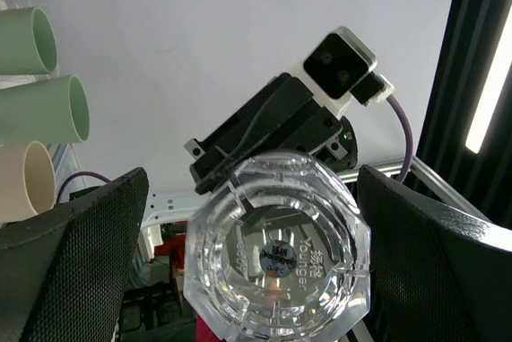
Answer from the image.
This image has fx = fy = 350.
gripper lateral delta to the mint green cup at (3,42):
Left 27.0 centimetres
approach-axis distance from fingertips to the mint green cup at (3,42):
23.4 centimetres
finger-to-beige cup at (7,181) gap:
27.4 centimetres
